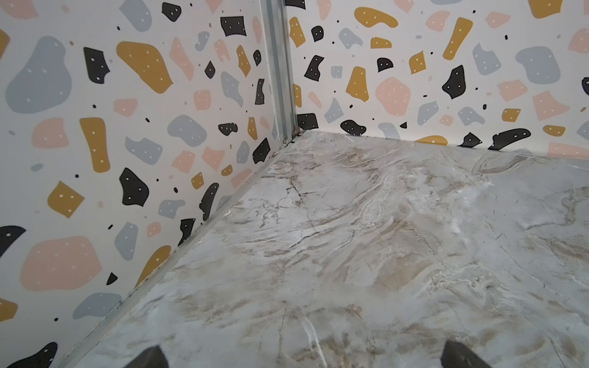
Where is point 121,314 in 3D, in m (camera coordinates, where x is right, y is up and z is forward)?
(-0.160, -0.114, 0.260)

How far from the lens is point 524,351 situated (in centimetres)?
18.1

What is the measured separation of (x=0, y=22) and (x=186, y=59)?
0.167 m

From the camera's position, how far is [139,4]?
31.0 cm

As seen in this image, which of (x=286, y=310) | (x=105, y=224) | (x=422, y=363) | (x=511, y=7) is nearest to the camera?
(x=422, y=363)

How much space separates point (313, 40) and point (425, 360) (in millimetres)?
465

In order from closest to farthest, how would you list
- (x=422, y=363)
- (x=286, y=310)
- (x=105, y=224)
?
(x=422, y=363)
(x=286, y=310)
(x=105, y=224)

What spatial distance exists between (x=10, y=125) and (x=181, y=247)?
8.11 inches

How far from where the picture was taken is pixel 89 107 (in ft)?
0.909

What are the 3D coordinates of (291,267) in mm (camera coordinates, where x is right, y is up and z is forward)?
(-2, -77, 268)

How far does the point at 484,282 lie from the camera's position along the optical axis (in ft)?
0.753

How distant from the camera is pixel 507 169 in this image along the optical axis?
14.24 inches

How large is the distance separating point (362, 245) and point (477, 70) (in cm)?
31.9

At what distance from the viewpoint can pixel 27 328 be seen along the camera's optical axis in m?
0.245

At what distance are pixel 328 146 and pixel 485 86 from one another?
0.247 metres

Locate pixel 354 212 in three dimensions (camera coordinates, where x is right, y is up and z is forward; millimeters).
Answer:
(72, -33, 324)

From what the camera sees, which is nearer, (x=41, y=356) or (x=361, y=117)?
(x=41, y=356)

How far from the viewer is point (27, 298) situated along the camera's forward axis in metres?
0.244

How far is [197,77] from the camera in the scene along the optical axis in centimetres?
38.2

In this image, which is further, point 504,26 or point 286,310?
point 504,26

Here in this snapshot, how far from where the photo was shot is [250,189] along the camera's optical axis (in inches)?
15.33

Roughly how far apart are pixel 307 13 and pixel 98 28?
312 millimetres

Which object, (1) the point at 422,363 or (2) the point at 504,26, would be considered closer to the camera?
(1) the point at 422,363
